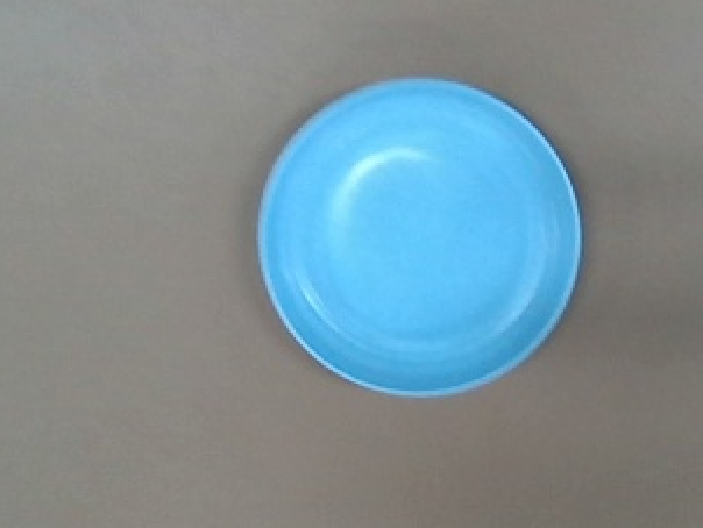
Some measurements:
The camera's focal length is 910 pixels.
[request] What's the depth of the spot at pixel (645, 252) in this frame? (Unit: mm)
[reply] 582
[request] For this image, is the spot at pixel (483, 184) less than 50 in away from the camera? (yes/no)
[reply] yes
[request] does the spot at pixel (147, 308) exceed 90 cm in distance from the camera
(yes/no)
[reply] no
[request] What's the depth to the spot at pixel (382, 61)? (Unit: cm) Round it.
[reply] 57
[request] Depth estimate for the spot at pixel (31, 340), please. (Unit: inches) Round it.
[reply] 24
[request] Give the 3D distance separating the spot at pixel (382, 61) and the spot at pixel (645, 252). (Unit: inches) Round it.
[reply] 8
